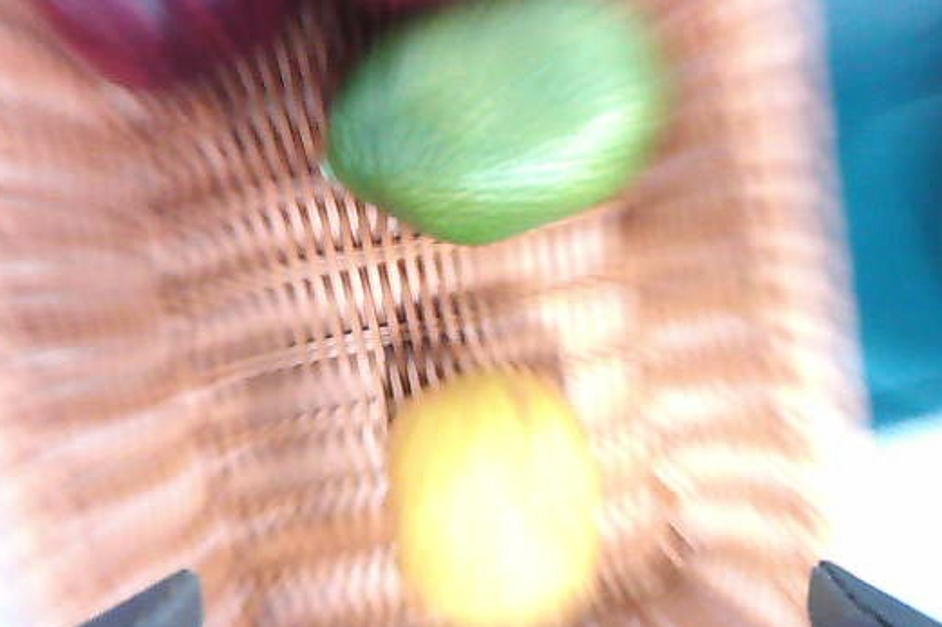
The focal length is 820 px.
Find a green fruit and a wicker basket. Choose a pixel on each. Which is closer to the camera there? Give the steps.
Green fruit: at (505, 111), depth ≈ 20.7 cm
Wicker basket: at (196, 331), depth ≈ 25.1 cm
Depths: 20.7 < 25.1
Closer to the camera: green fruit
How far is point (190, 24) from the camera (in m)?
0.201
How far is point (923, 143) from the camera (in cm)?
28.5
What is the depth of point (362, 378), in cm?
26.0
